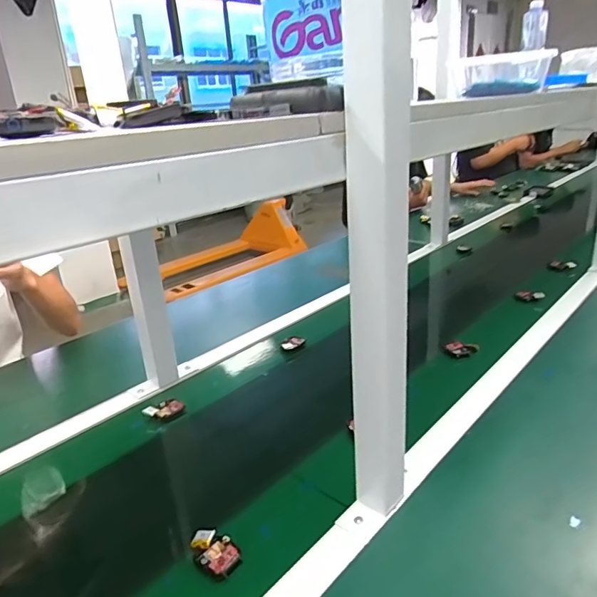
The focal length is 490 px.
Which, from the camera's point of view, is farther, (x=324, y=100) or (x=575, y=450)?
(x=575, y=450)

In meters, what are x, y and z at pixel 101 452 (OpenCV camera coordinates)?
(-0.409, 0.319, 1.008)

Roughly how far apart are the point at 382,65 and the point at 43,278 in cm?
82.5

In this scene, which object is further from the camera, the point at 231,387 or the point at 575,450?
the point at 231,387

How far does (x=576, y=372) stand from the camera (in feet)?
2.46

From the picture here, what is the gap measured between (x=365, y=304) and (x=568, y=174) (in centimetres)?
211.5

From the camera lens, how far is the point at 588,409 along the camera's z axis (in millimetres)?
683

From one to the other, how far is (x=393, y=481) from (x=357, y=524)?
59mm

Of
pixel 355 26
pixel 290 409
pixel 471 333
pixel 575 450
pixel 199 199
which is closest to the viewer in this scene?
pixel 199 199

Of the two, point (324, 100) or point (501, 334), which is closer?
point (324, 100)

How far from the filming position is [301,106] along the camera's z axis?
1.302 feet

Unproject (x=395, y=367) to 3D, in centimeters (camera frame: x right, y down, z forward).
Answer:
(9.3, 6.7, 46.7)

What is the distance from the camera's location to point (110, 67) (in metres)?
0.64

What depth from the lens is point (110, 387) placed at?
91.6cm

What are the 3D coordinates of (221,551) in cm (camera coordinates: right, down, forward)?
(-7.8, 25.6, 49.2)

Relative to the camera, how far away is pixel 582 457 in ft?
1.97

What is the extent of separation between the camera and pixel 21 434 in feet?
2.82

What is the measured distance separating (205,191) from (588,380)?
678 mm

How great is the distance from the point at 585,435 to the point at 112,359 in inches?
32.05

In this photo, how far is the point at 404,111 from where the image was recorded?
0.39 metres

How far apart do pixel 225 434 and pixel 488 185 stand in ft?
4.96

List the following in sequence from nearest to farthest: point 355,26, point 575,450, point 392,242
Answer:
point 355,26 < point 392,242 < point 575,450

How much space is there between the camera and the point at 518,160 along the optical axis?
2.47 m
